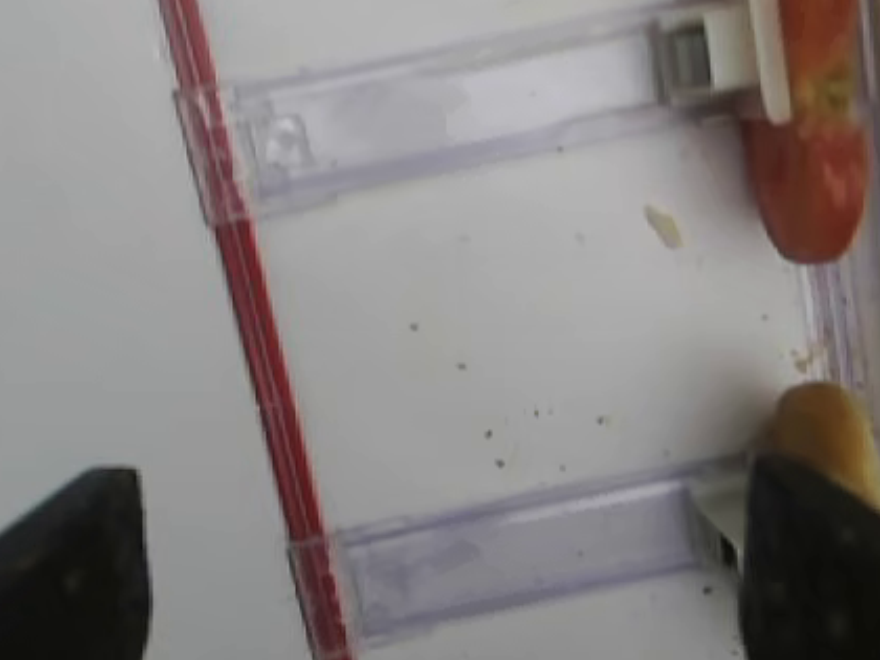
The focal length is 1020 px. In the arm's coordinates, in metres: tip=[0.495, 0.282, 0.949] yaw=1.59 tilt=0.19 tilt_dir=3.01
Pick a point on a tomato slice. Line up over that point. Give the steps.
Tomato slice: pixel (807, 164)
Where the gripper would land: (419, 277)
Error right in the picture ≈ 0.092 m
Error up in the picture ≈ 0.035 m
Picture right, in the arm's axes = (cos(yaw), sin(yaw)) = (cos(1.59), sin(1.59)) = (-0.019, 1.000)
Picture up, in the arm's axes = (-sin(yaw), cos(yaw)) = (-1.000, -0.019)
Move = error right * picture right + error up * picture up = 0.092 * (-0.019, 1.000) + 0.035 * (-1.000, -0.019) = (-0.037, 0.091) m
New position = tip + move = (0.495, 0.282) + (-0.037, 0.091) = (0.458, 0.373) m
Length of the move = sqrt((-0.037)^2 + 0.091^2) = 0.098 m
Lined up already (within 0.02 m)? 0.098 >= 0.02, so no
